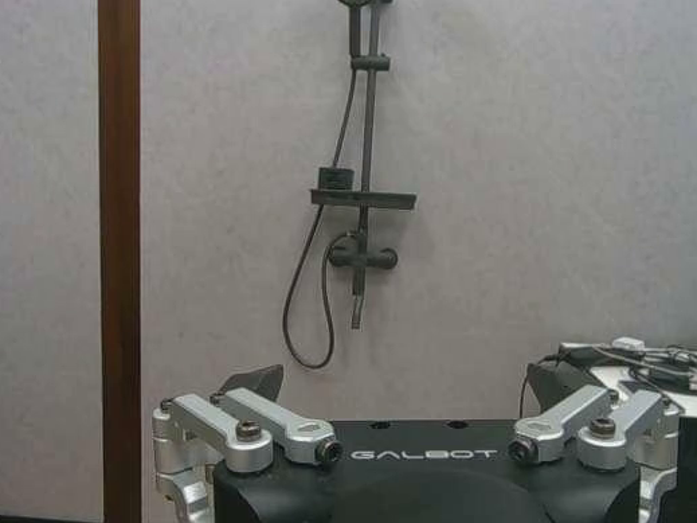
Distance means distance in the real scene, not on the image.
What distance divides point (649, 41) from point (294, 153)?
101.8 cm

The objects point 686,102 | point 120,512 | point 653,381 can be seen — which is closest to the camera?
point 120,512

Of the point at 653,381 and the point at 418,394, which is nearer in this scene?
the point at 653,381

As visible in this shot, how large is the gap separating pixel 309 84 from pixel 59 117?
2.426ft

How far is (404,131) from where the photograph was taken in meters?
1.469

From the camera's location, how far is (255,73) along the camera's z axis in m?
1.496

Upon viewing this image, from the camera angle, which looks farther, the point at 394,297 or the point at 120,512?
the point at 394,297

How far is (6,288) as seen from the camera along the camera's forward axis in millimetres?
1648

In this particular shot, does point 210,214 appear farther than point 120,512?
Yes

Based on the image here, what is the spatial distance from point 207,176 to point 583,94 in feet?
3.539

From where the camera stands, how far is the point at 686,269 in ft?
4.669

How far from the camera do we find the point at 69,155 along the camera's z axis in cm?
158.2

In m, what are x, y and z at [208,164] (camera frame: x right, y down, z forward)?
(-0.399, -0.277, 1.539)

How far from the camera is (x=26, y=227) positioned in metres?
1.621

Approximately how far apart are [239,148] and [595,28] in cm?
103.6

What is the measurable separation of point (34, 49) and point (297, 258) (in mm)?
971

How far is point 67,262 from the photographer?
161.8cm

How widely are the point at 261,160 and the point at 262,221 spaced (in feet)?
0.565

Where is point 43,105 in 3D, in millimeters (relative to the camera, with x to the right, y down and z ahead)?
(-884, -453, 1574)

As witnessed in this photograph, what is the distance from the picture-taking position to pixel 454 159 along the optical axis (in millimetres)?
1462

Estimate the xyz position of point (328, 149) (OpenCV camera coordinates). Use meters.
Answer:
(-0.055, -0.314, 1.497)

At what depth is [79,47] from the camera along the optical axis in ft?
5.063

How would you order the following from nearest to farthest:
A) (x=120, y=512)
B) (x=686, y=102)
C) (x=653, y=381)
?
(x=120, y=512), (x=653, y=381), (x=686, y=102)
